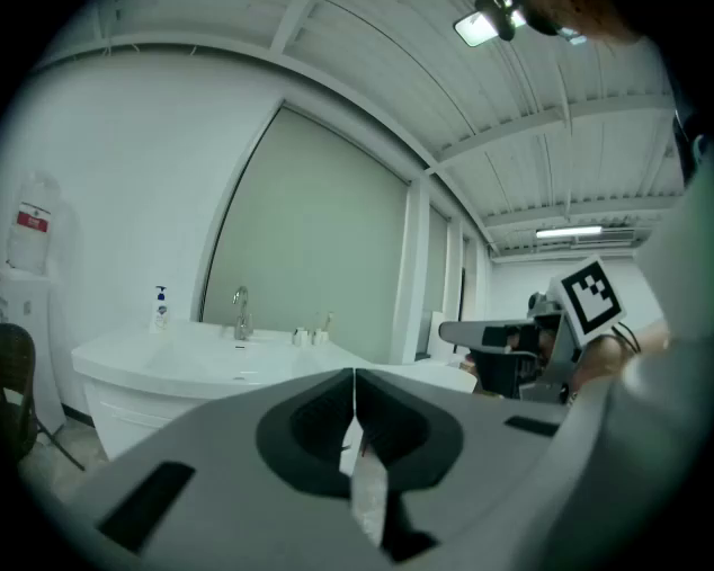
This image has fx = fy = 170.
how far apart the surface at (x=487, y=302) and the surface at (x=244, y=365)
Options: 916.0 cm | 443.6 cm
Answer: 443.6 cm
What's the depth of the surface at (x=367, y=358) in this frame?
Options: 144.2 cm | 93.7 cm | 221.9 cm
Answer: 144.2 cm
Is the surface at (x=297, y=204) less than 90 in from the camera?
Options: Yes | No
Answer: Yes
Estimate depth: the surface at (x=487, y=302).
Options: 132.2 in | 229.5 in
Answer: 132.2 in
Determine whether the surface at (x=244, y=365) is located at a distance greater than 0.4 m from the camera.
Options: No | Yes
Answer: Yes
